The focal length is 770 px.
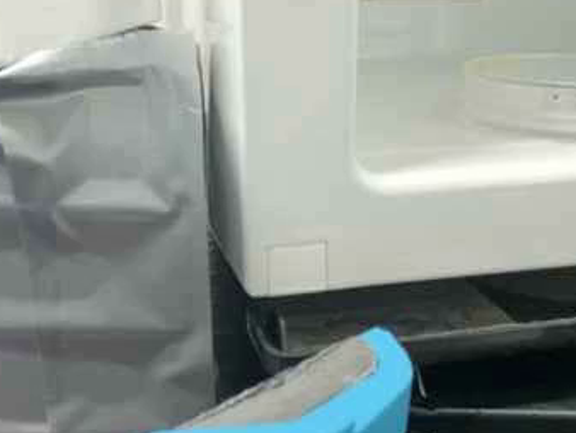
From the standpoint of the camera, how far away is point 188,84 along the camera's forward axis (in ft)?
0.751

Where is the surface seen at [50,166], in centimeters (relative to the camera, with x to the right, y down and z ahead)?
(-7.1, -1.5, 23.0)

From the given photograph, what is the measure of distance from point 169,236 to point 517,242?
114 mm

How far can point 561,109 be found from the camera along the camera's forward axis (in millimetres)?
293

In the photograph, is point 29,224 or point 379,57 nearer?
point 29,224

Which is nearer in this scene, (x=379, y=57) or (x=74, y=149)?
(x=74, y=149)

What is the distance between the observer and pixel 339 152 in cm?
23.7

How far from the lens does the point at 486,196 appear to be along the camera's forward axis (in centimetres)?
25.0

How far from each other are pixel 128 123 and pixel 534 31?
35.8 centimetres

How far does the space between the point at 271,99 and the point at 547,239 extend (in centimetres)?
10.4

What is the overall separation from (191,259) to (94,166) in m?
0.041

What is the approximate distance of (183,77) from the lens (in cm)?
22.8

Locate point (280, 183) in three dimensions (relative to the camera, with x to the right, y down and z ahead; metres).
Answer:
(-0.002, -0.010, 0.235)

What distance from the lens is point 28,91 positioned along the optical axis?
0.740 feet

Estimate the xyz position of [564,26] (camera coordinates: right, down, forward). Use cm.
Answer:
(17.9, -12.3, 50.9)

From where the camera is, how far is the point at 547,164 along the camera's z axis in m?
0.257

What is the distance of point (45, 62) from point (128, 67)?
24mm

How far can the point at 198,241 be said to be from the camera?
237 millimetres

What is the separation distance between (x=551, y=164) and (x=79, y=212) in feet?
0.502

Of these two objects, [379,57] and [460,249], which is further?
[379,57]

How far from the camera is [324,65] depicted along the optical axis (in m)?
0.229
